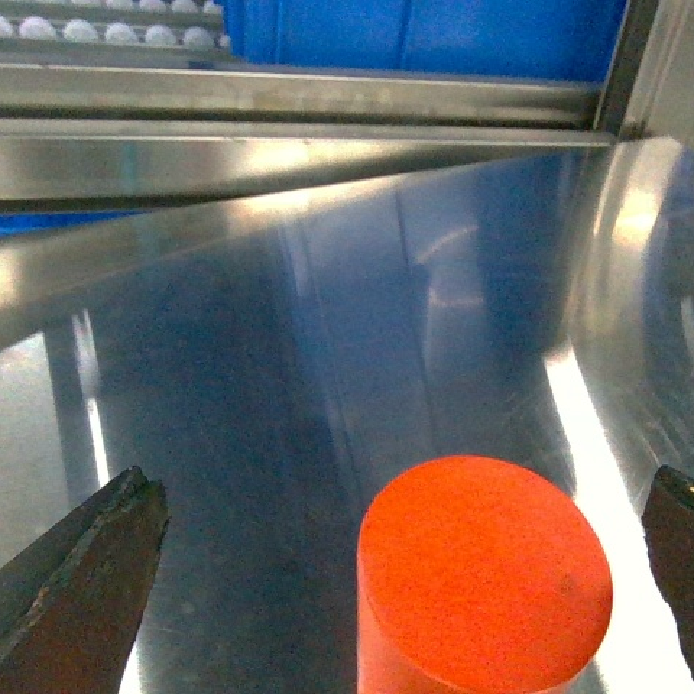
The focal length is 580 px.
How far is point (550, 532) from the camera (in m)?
0.103
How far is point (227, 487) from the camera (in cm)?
22.1
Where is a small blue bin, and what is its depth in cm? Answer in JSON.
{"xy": [548, 39], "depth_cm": 49.0}
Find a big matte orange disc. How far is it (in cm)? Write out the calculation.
Position in the image: (485, 577)
Opposite edges: (359, 574), (609, 574)
Apparent span = 609 - 359 = 250 px
Actual span ~ 4.2 cm
Distance from the camera = focal length * actual span / apparent span = 580 * 4.2 / 250 = 9.7 cm
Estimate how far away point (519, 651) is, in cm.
8.9
